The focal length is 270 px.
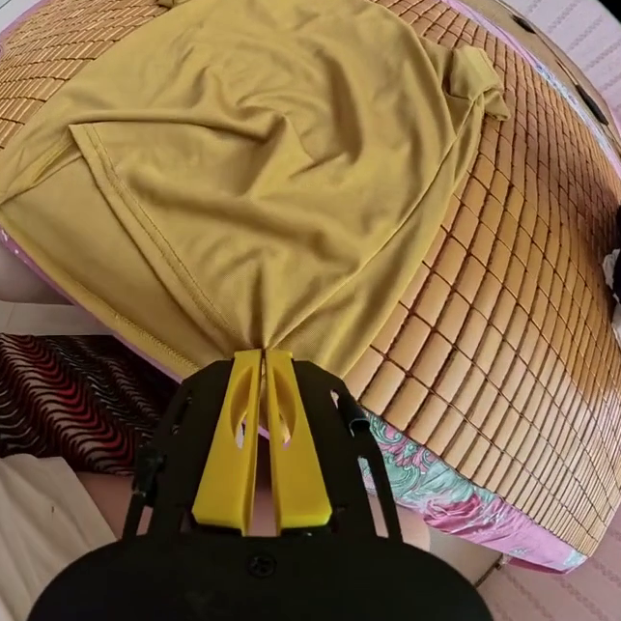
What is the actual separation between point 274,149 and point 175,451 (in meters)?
0.182

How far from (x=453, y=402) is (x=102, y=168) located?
312 mm

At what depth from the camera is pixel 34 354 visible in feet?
0.677

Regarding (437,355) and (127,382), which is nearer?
(437,355)

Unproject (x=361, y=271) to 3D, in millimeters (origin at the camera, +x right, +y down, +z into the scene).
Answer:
(33, -25, 174)

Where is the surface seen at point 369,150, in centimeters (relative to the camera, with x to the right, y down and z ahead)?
(4.7, -11.9, 18.5)

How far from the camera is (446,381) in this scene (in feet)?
0.598

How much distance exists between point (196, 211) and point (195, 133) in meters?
0.067

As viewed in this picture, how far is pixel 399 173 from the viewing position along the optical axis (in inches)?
7.51

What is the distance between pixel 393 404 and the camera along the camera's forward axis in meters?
0.175

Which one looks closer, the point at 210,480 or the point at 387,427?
the point at 210,480

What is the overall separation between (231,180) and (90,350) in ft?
1.174

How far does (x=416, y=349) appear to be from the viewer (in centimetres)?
18.1

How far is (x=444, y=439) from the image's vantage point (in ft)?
0.587

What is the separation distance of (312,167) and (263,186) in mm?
39

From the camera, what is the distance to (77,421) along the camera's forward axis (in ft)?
0.646

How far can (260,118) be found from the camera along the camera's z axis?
0.558 ft

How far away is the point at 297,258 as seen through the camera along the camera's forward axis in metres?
0.167

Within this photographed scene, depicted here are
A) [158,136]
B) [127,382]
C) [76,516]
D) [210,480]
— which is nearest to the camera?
[210,480]

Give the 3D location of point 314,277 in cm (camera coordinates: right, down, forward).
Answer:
(0.2, -2.0, 16.6)

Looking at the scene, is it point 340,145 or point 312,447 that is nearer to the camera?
point 312,447

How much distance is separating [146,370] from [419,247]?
1.396ft

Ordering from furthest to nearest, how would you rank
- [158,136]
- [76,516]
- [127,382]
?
[127,382]
[158,136]
[76,516]
